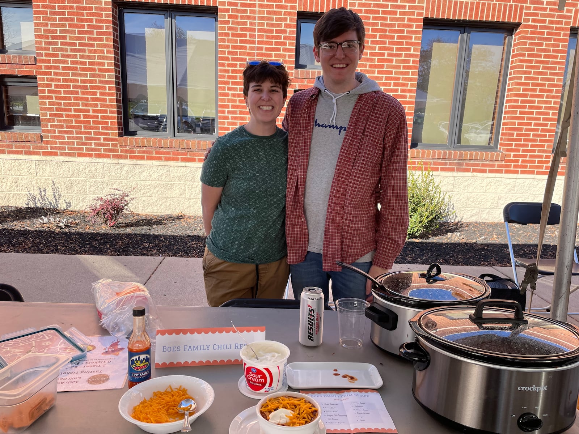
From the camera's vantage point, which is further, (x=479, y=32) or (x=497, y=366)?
(x=479, y=32)

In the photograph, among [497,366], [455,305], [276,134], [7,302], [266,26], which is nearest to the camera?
[497,366]

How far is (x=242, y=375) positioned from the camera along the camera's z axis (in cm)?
141

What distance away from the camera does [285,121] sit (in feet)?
8.04

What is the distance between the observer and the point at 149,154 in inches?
260

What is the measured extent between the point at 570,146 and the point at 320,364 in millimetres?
1330

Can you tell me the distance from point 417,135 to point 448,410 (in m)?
6.55

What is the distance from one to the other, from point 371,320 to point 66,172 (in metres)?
6.52

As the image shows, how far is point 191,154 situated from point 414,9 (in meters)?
4.07

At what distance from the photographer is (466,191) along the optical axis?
267 inches

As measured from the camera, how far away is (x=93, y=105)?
6441mm

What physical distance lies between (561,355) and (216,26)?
6791 millimetres

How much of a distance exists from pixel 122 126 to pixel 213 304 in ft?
17.4

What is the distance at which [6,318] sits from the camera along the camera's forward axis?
5.70 ft

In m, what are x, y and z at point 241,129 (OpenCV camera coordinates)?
(-0.26, -0.47, 2.24)

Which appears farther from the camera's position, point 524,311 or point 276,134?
point 276,134

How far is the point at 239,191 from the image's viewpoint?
2.17 meters

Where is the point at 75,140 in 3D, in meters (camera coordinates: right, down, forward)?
(-3.40, -1.22, 6.56)

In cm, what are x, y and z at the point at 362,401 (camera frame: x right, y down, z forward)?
(22, 57, 127)

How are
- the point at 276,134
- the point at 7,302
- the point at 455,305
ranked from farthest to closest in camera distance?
the point at 276,134 > the point at 7,302 > the point at 455,305

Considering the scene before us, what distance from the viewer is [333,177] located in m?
2.18

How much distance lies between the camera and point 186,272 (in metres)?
4.65

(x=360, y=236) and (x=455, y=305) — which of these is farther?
(x=360, y=236)
